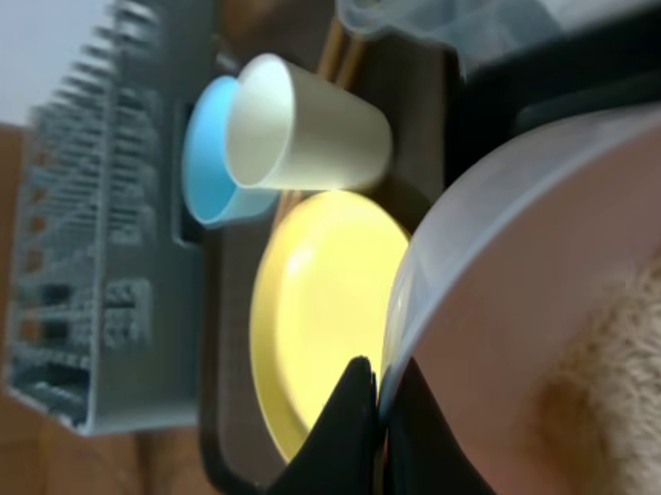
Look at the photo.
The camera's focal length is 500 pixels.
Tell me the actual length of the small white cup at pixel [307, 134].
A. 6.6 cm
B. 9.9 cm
B
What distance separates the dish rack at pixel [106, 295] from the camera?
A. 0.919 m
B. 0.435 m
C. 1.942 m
B
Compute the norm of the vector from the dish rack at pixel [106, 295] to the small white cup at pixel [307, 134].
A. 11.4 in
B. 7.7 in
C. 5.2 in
A
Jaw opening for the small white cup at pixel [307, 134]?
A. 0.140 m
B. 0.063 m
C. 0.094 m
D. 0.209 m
B
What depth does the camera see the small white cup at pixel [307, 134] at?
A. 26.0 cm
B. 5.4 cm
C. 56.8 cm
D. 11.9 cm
A
